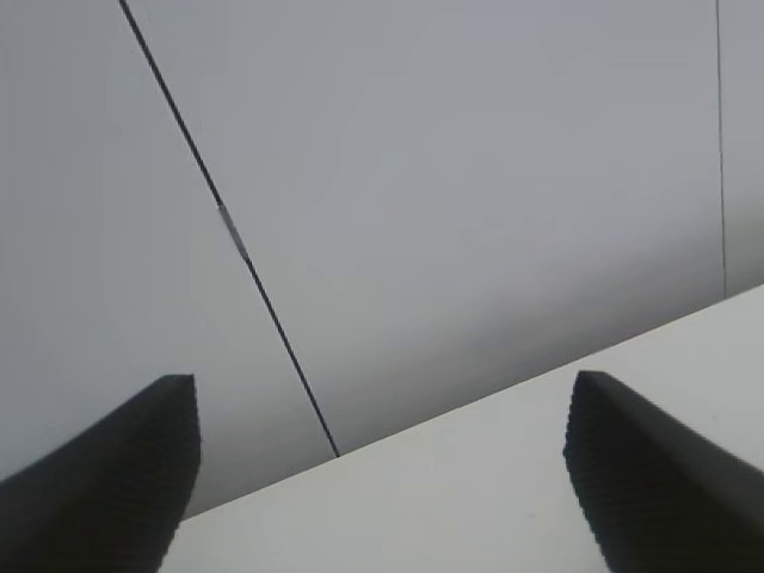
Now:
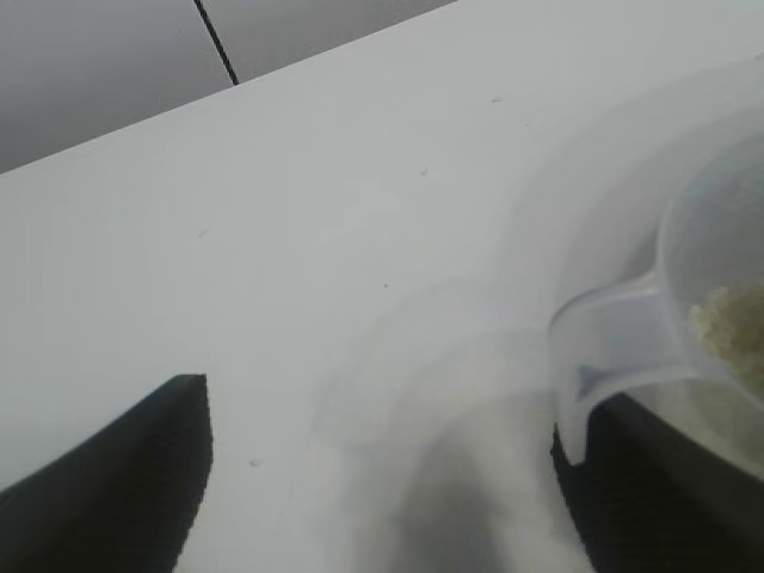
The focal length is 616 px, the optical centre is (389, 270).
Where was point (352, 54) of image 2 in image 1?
[425, 441]
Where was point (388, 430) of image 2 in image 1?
out of view
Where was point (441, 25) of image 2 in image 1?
[491, 421]
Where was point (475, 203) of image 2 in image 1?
out of view
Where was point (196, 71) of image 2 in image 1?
[302, 432]
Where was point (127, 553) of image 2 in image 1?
on the gripper
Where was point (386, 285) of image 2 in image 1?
out of view
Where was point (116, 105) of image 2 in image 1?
[241, 461]
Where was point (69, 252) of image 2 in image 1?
out of view
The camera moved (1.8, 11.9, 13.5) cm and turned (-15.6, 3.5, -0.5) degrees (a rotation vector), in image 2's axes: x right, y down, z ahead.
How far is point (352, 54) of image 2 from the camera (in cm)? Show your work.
Match in image 1: (425, 441)
Lens distortion: small
With the camera's turn undone = (425, 441) rotated by (15.6, -3.5, 0.5) degrees = (386, 269)
Parallax in y = 269 - 54 = 215 px
Pixels from centre = 269 - 270 = -1 px
Depth = (focal length * move down - pixels from centre * move ahead) / parallax = (616 * 11.9 - (-1) * 13.5) / 215 = (7330.4 - (-13.5)) / 215 = 7343.9 / 215 = 34.2 cm
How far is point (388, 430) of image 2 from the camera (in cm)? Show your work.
Match in image 1: out of view, so can't triangulate
Depth ~ 18.2 cm
